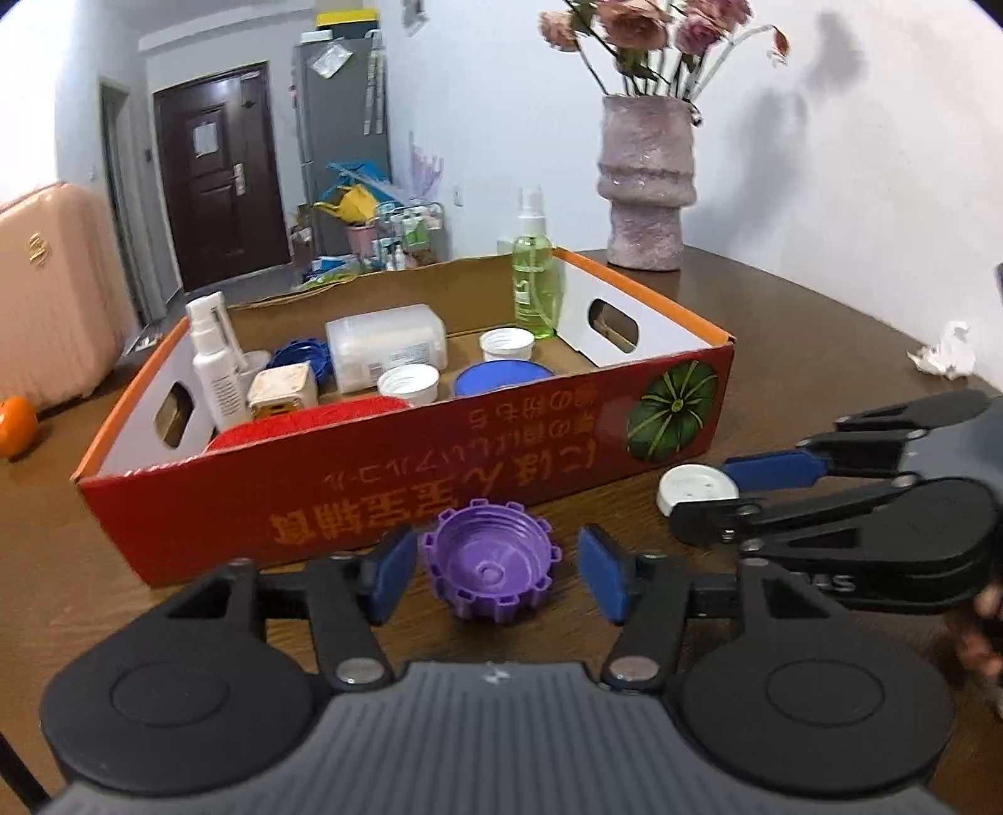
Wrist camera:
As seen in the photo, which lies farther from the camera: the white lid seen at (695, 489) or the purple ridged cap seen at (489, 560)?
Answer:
white lid
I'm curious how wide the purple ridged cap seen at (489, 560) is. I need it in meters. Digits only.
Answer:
0.049
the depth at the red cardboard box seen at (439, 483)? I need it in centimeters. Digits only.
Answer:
19.2
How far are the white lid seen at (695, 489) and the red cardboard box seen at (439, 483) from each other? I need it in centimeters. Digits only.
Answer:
11.9
